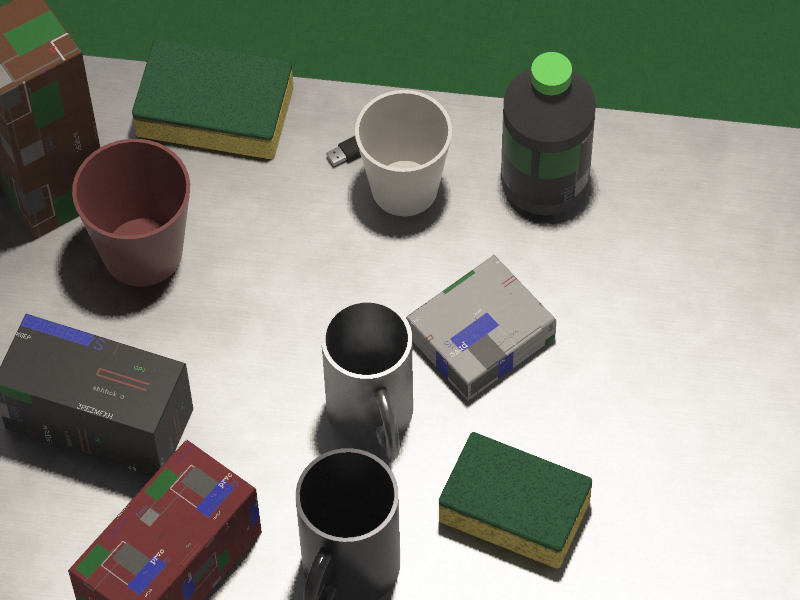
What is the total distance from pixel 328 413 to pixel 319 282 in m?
0.121

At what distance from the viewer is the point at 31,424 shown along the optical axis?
2108 mm

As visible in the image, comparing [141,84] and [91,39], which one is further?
[91,39]

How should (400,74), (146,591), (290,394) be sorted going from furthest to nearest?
(400,74), (290,394), (146,591)

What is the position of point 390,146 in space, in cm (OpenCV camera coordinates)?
(-0.7, -12.0, 222.4)

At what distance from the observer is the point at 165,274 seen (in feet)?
7.176

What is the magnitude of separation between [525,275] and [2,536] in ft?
1.466

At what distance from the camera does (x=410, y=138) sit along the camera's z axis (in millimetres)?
2219

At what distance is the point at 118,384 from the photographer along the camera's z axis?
2067 millimetres

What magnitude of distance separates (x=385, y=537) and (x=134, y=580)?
0.179m

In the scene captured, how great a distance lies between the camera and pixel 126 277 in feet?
7.149

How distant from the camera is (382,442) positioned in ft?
6.859

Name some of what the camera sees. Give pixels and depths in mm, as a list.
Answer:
- cup [133, 207]: 2206 mm
- box [481, 327]: 2138 mm

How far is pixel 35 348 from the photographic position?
2.082m

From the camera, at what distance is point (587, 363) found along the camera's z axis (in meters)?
2.155

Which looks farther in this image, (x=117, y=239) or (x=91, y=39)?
(x=91, y=39)

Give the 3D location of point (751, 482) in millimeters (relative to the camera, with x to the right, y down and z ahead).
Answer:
(261, 135, 2104)

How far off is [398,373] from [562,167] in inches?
9.11
